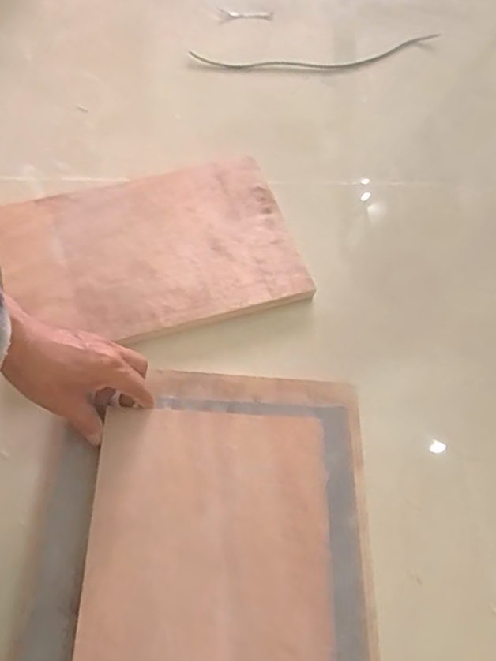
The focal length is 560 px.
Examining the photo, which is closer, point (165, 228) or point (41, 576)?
point (41, 576)

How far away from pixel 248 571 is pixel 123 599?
4.13 inches

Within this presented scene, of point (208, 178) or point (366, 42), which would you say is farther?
point (366, 42)

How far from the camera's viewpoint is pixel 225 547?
0.485m

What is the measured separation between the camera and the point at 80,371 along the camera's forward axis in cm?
45.7

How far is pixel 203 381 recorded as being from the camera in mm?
563

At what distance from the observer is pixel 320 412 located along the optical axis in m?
0.566

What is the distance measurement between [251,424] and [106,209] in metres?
0.306

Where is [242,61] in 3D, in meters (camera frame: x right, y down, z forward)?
(-0.009, -0.395, 0.792)

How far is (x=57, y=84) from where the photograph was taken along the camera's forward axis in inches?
28.98

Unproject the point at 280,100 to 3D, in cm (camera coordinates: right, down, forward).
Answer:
(4.7, -33.4, 79.3)

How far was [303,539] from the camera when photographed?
501 millimetres

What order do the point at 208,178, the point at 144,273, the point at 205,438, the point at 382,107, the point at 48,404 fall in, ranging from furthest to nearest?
1. the point at 382,107
2. the point at 208,178
3. the point at 144,273
4. the point at 205,438
5. the point at 48,404

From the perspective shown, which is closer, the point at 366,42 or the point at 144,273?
the point at 144,273

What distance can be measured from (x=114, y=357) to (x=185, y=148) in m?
0.352

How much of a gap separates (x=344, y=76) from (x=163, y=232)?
0.402m

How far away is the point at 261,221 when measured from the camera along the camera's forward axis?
2.160 ft

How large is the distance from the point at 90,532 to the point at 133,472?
60mm

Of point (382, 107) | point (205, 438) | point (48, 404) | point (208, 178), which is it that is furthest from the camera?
point (382, 107)

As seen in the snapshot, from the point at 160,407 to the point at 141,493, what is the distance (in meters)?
0.082

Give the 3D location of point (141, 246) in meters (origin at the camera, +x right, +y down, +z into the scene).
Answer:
(-0.122, -0.096, 0.623)

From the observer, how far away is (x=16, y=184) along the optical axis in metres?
0.664

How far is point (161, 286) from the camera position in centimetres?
60.5
